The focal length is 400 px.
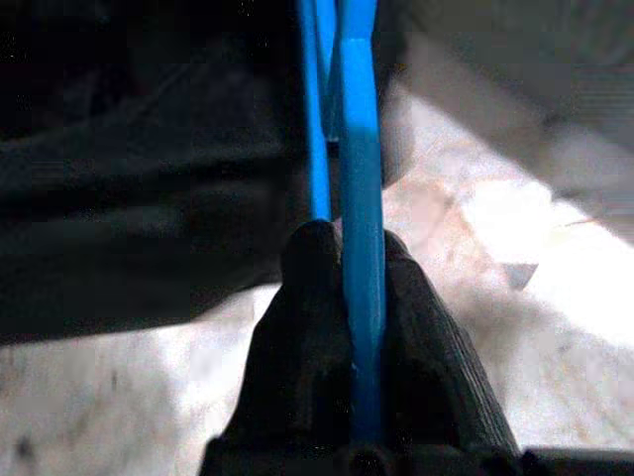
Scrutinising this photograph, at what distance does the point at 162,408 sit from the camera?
2.588 ft

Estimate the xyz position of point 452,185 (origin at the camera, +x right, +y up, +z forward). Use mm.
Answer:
(252, 94, 747)

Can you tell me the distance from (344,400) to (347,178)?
36mm

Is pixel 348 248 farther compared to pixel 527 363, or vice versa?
pixel 527 363

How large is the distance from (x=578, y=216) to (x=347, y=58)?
2.374 feet

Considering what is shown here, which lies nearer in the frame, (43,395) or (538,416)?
(538,416)

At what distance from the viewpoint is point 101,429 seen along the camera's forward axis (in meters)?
0.83

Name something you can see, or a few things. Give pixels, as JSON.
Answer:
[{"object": "blue hanger", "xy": [359, 198]}]

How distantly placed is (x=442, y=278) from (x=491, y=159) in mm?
251

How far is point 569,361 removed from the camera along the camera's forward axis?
0.59 meters

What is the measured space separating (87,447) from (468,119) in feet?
3.37

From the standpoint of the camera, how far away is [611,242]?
63.1 centimetres

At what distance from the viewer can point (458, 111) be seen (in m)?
0.81

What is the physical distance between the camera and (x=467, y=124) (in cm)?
79.0

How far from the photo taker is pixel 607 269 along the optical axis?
619mm

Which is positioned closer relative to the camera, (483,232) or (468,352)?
(468,352)

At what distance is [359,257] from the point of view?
0.219 ft

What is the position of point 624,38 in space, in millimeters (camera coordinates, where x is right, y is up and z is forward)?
(317, 205, 411)
